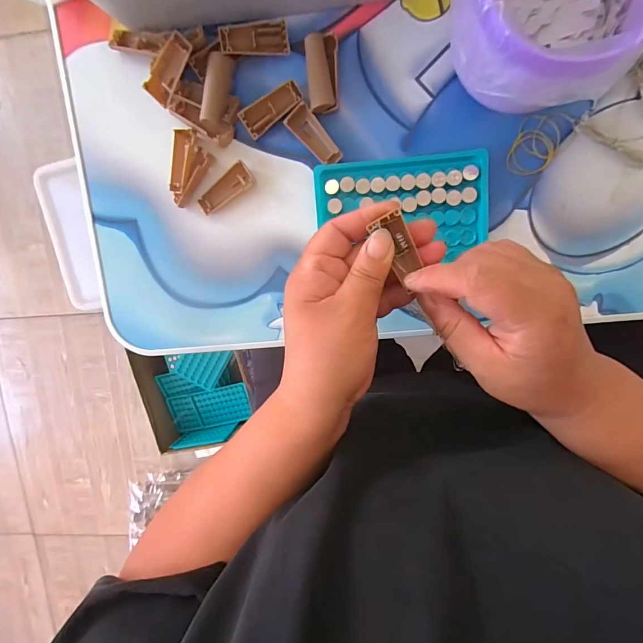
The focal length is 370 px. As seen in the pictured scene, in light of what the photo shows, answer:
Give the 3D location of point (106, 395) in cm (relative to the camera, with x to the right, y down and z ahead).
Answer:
(-54.2, 18.8, 93.8)

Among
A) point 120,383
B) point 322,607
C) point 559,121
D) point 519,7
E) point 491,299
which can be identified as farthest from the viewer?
point 120,383

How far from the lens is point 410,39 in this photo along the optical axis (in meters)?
0.29

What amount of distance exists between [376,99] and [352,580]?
32.0 centimetres

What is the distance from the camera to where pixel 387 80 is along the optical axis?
292 mm

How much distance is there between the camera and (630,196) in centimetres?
28.1

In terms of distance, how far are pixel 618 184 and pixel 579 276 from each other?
0.234ft

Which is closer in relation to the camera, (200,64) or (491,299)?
(491,299)

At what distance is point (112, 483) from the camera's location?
38.32 inches

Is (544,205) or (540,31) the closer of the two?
(540,31)

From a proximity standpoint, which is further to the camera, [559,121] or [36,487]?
[36,487]

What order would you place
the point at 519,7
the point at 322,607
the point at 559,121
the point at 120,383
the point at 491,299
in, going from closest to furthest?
the point at 322,607 < the point at 491,299 < the point at 519,7 < the point at 559,121 < the point at 120,383

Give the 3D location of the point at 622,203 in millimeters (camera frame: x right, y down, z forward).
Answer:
(229, -89, 282)

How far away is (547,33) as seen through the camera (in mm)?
233

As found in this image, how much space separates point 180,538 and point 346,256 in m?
0.22

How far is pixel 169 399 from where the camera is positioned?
2.737 feet

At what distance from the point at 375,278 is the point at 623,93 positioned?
0.793ft

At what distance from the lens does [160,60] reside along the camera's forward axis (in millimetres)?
291

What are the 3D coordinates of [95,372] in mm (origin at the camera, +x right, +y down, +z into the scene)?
(-563, 129, 927)

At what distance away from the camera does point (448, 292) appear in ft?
0.65

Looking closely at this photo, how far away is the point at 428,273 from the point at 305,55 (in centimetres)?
20.3

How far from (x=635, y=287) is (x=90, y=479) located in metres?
1.18

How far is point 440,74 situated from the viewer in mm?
286
